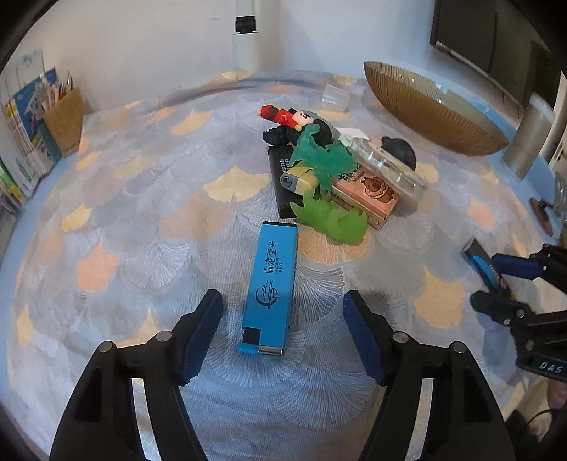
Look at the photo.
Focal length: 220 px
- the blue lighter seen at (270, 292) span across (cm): 2.3
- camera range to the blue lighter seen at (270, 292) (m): 0.113
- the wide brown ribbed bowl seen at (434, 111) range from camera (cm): 16.7
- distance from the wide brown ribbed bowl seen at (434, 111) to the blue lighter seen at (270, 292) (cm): 25.0
